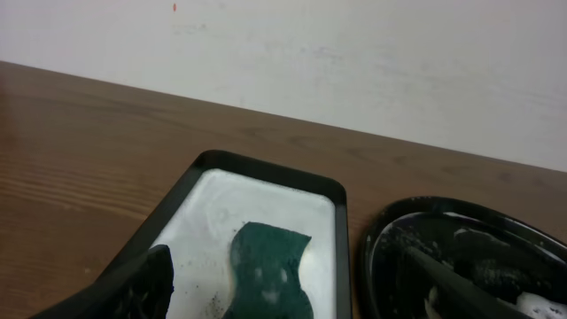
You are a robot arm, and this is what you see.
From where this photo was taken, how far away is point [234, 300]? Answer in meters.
Roughly 0.22 meters from the viewpoint.
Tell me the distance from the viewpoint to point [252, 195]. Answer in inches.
I'd estimate 14 inches.
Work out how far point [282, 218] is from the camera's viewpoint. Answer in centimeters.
Close to 34 centimeters.
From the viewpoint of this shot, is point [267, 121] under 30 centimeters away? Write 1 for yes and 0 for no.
0
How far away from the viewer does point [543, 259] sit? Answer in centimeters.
Its depth is about 38 centimeters.
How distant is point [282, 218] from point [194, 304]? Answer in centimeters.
Around 13 centimeters, point to point.
